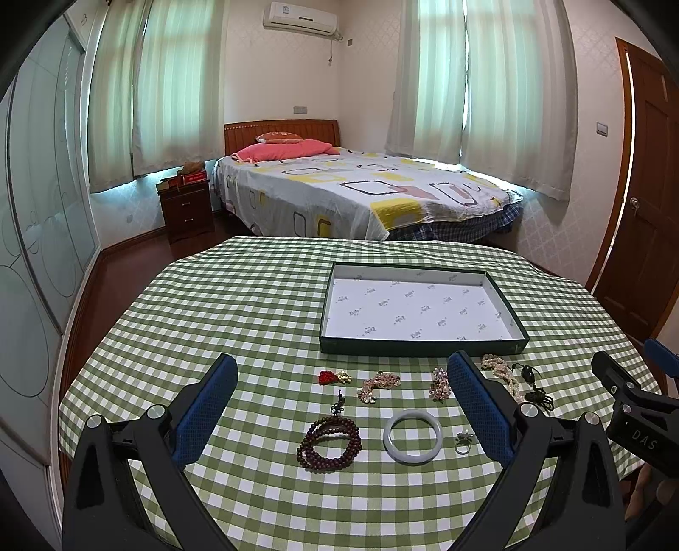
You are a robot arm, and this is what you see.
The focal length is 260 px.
### depth from camera for the worktop located at (255,305)
(Unit: millimetres)
449 mm.

### depth from camera for the spot at pixel (281,200)
(Unit: millimetres)
1136 mm.

### depth from camera for the spot at pixel (515,131)
(Unit: millimetres)
1249 mm.

### depth from camera for the spot at pixel (500,237)
(Unit: millimetres)
1725 mm.

### depth from camera for the spot at pixel (294,458)
(Unit: millimetres)
229 mm.

